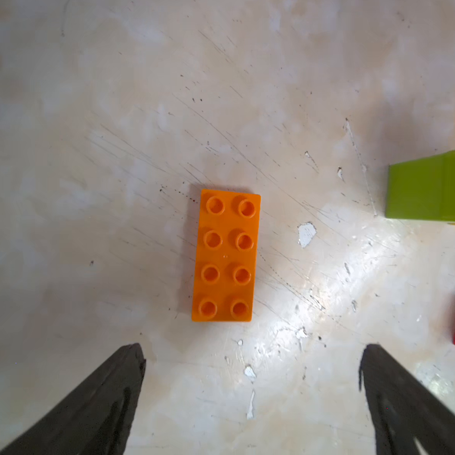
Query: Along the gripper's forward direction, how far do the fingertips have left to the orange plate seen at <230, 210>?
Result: 5.7 cm.
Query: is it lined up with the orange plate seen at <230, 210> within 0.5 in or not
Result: No.
